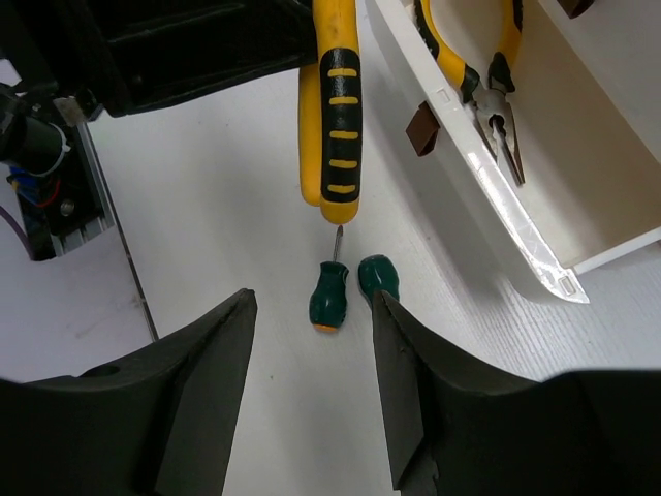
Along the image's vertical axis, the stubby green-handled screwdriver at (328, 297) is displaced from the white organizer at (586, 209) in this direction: down.
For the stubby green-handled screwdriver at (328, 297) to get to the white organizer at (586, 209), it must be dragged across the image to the right.
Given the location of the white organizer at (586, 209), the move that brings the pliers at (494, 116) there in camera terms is 5.5 cm to the right, 6.5 cm down and 1.3 cm back.
